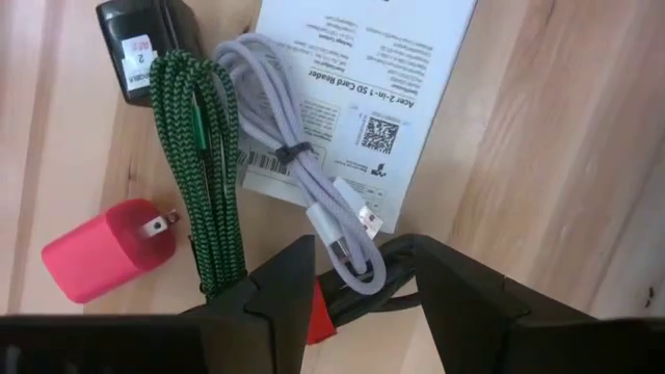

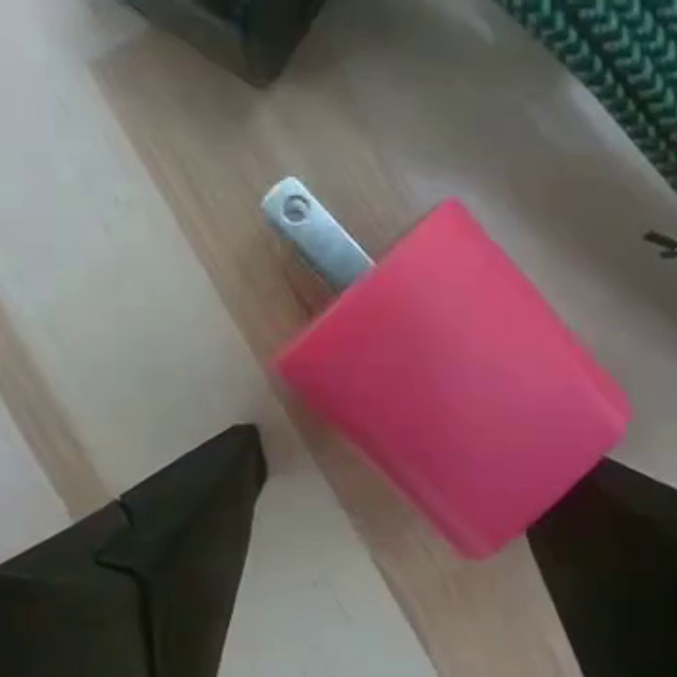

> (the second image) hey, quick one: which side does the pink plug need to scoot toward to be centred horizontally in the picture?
left
